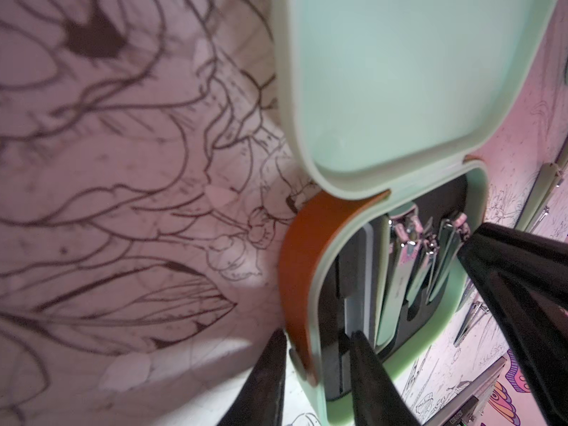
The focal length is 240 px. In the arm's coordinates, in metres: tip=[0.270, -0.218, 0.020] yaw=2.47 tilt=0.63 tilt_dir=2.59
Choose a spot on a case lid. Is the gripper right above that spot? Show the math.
Case lid: pixel (400, 78)
Going straight down, the gripper lands at: (319, 344)
Offset right in the picture: about 0.014 m
Offset up in the picture: about 0.088 m
Picture right, in the arm's axes = (cos(yaw), sin(yaw)) = (cos(2.47), sin(2.47)) = (-0.783, 0.622)
Picture up, in the arm's axes = (-sin(yaw), cos(yaw)) = (-0.622, -0.783)
Move = offset right * picture right + offset up * picture up = 0.014 * (-0.783, 0.622) + 0.088 * (-0.622, -0.783) = (-0.066, -0.060) m
Target = tip + move = (0.270, -0.218) + (-0.066, -0.060) = (0.204, -0.278) m
Length of the move = sqrt((-0.066)^2 + (-0.060)^2) = 0.089 m
Lined up (within 0.02 m)? 0.089 >= 0.02, so no
